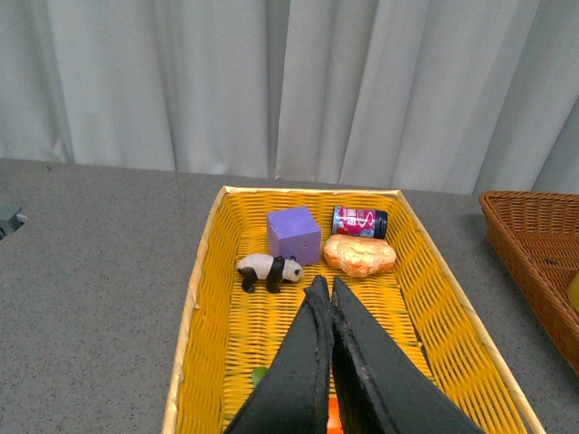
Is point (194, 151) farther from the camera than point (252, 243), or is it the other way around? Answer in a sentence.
Of point (194, 151) and point (252, 243), the one farther from the camera is point (194, 151).

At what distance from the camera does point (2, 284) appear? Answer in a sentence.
From the viewpoint of this photo, point (2, 284) is 44.4 cm away.

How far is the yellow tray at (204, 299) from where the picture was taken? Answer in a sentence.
Relative to the camera, the yellow tray at (204, 299) sits at a depth of 37.0 cm.

